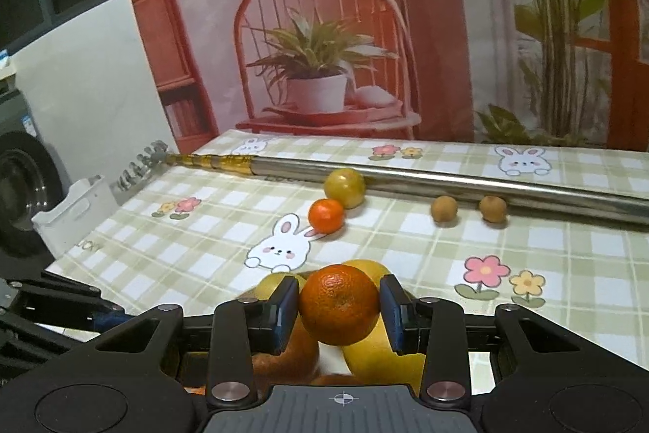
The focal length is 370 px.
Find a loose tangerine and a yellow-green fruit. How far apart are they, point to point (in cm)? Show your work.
Loose tangerine: pixel (326, 213), depth ~ 39.8 cm
Yellow-green fruit: pixel (345, 188), depth ~ 42.0 cm
Offset across the image ~ 3.5 cm
Depth offset = 42.0 - 39.8 = 2.2 cm
Total distance = sqrt(offset across the image**2 + depth offset**2) = sqrt(3.5**2 + 2.2**2) = 4.1 cm
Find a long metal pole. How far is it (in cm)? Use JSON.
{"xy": [454, 180], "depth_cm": 40.6}
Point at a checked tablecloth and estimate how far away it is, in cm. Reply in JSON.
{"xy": [577, 272], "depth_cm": 28.3}
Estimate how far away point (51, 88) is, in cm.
121.7
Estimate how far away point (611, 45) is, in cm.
51.4
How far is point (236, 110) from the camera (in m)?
0.951
